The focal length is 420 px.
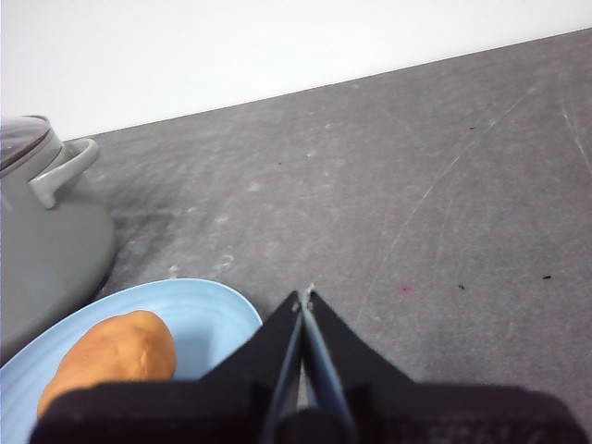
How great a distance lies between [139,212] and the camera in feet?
1.61

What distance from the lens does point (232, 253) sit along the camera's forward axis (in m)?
0.38

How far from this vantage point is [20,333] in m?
0.30

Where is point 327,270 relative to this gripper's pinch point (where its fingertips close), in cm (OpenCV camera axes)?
(1.9, 1.3, 19.3)

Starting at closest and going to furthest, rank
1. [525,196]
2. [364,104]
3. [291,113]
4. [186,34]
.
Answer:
1. [525,196]
2. [364,104]
3. [291,113]
4. [186,34]

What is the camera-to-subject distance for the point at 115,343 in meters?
0.23

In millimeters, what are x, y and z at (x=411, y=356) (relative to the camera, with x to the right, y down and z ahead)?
(63, 80, 246)

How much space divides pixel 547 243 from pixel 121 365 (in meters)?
0.28

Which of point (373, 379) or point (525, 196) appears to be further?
point (525, 196)

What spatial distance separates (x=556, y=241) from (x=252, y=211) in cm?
26.8

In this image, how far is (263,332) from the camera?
99mm

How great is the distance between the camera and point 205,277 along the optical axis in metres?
0.36

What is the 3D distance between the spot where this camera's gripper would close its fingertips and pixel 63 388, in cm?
15.5

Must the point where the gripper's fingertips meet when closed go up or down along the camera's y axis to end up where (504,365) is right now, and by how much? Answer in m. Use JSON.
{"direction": "down", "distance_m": 0.053}

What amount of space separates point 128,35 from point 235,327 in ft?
2.08

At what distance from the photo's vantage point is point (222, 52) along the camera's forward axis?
2.362ft

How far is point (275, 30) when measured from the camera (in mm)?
690

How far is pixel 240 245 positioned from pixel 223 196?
10.9 cm

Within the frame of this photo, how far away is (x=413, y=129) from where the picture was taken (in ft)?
1.62

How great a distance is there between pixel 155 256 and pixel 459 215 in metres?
0.28

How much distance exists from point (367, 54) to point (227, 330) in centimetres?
56.1

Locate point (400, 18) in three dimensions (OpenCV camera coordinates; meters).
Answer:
(0.153, -0.320, 0.660)

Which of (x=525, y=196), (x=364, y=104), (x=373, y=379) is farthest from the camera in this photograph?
(x=364, y=104)

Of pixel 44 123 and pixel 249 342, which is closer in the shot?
pixel 249 342

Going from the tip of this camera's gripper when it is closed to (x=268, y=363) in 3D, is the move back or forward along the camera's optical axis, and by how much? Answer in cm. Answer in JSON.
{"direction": "back", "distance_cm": 4.9}

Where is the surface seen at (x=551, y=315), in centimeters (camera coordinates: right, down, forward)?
(14.5, 5.5, 24.4)

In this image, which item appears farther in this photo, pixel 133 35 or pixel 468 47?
pixel 133 35
